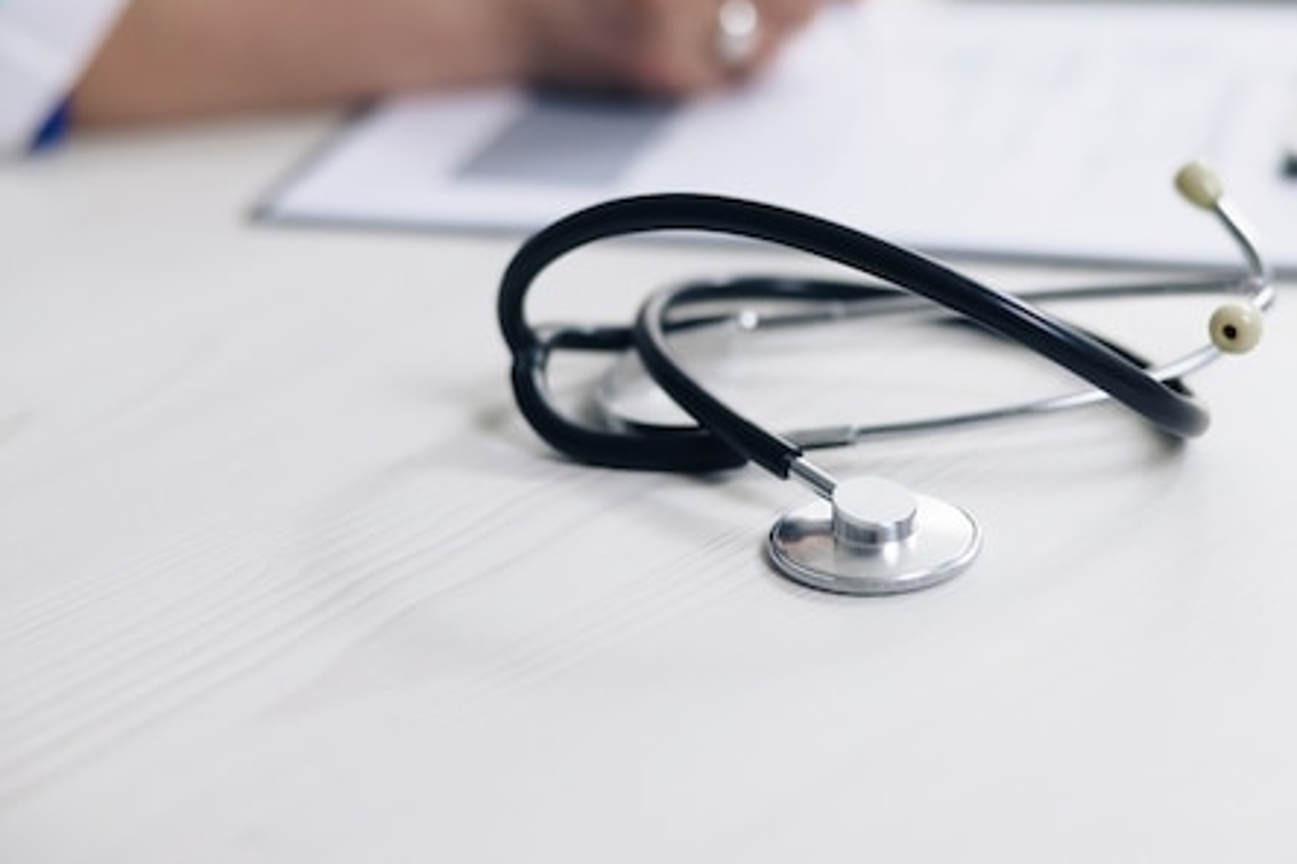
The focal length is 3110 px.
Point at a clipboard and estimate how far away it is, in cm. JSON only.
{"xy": [941, 139], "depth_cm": 88.2}
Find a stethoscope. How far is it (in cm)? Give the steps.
Location: (868, 505)
Edges: (510, 370), (1260, 335)
Size in the image = √((1260 − 510)² + (370 − 335)²) = 751 px
Actual size ≈ 16.5 cm
Distance from the camera = focal length × actual size / size in the image = 3110 × 16.5 / 751 = 68.3 cm
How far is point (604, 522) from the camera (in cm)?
69.1
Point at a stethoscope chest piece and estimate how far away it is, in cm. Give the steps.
Location: (873, 540)
Edges: (765, 543), (979, 537)
Size in the image = √((979 − 765)² + (543 − 537)²) = 214 px
Actual size ≈ 4.6 cm
Distance from the camera = focal length × actual size / size in the image = 3110 × 4.6 / 214 = 66.9 cm
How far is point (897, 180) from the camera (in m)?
0.857
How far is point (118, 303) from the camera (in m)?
0.815
